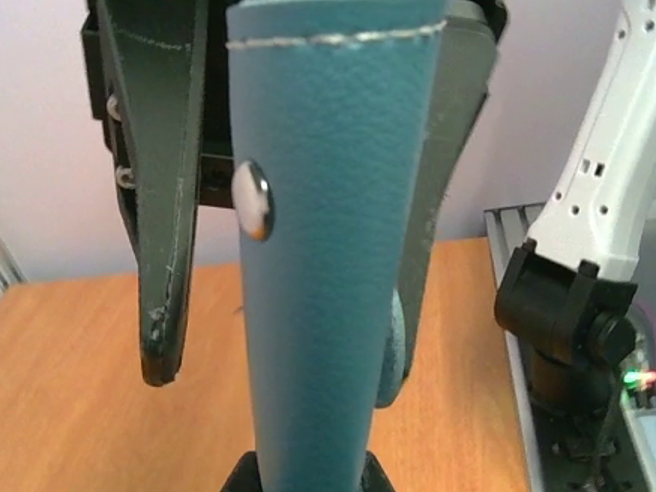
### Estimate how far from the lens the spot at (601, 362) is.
roughly 40.5 centimeters

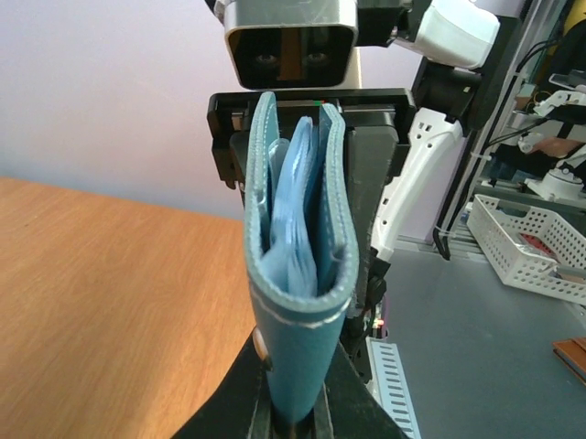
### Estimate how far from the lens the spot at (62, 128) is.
roughly 73.1 centimeters

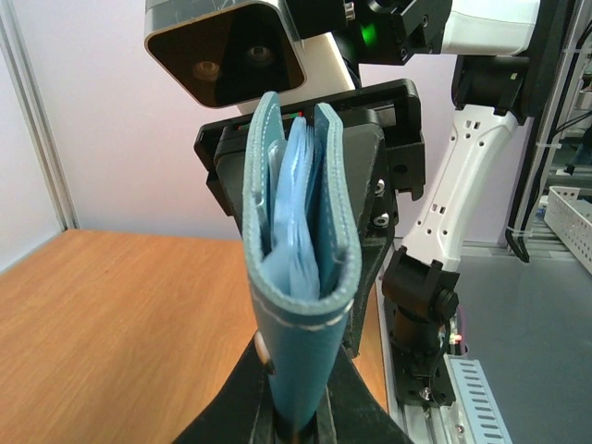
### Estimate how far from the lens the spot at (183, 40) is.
roughly 10.1 centimeters

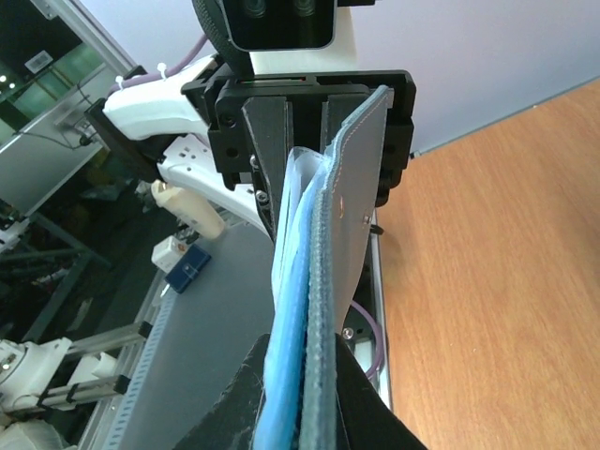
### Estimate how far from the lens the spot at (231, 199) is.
roughly 45.6 centimeters

